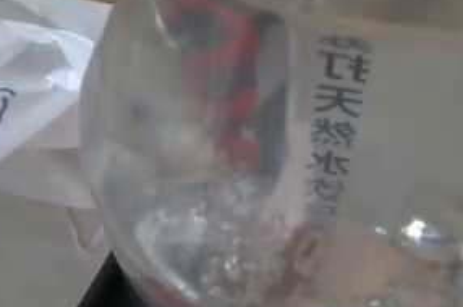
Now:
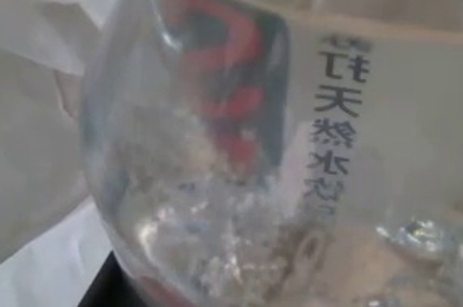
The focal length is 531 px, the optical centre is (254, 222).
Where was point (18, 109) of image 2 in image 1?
[37, 256]
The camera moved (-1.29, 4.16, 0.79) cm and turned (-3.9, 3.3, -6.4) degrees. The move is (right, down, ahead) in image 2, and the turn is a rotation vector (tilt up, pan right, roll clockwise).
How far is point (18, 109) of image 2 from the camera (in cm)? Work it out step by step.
In image 1: (37, 256)
Lens distortion: small
Corrected for the turn = (37, 256) rotated by (3.9, -3.3, 6.4) degrees = (0, 194)
Shift in y = 194 - 109 = 85 px
Pixels from centre = 194 - 222 = -28 px
Depth = (focal length · move down - pixels from centre · move ahead) / shift = (531 · 4.16 - (-28) · 0.79) / 85 = (2208.96 - (-22.12)) / 85 = 2231.08 / 85 = 26.2 cm
